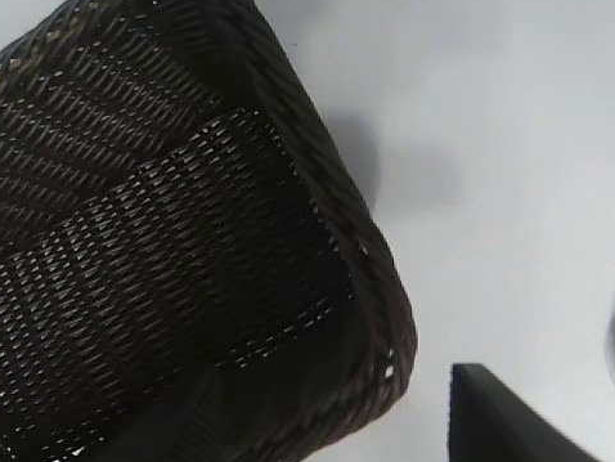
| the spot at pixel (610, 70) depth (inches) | 12 |
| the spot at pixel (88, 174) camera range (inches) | 14 |
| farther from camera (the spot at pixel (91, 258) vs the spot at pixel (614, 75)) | spot at pixel (91, 258) |
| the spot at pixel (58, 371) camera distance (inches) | 14 |
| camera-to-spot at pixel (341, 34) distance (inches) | 14 |
